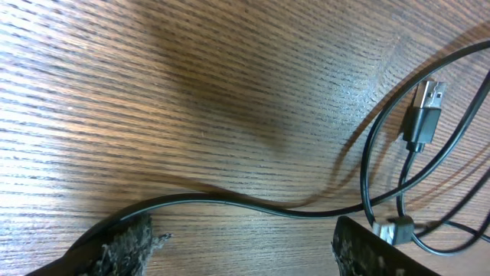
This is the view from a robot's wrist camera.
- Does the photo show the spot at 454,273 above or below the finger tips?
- Below
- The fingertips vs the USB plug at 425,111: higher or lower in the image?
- Lower
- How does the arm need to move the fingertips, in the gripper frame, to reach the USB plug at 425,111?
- Right by 0.089 m, then up by 0.031 m, then forward by 0.043 m
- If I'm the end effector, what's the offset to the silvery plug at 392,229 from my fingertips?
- Right by 0.097 m, then down by 0.052 m, then forward by 0.048 m
